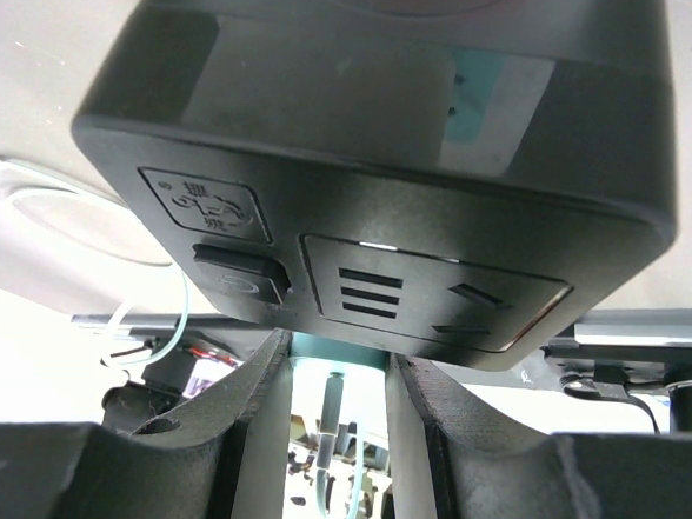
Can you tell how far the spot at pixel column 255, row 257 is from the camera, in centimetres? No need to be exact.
~6cm
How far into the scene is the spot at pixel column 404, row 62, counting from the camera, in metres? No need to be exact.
~0.04m
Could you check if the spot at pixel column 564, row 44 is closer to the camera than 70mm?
yes
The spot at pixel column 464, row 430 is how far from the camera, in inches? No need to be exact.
~3in
